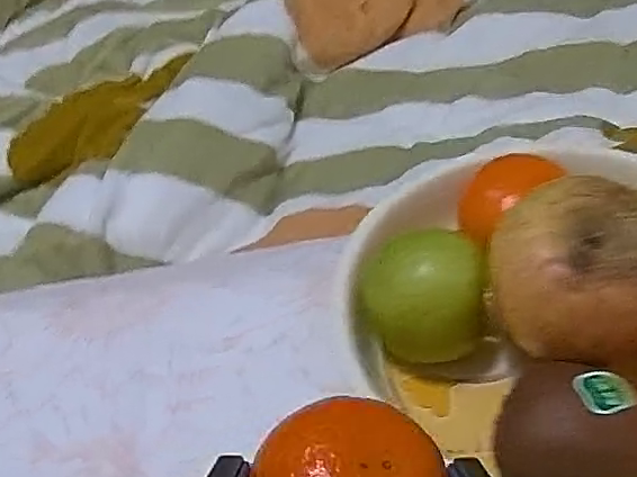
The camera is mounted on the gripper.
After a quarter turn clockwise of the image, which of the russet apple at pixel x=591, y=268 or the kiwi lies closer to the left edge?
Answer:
the kiwi
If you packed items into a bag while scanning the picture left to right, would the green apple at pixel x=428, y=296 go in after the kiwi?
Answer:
no
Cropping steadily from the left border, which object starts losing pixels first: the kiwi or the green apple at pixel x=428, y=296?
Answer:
the green apple
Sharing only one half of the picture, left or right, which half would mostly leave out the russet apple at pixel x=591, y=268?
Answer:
left
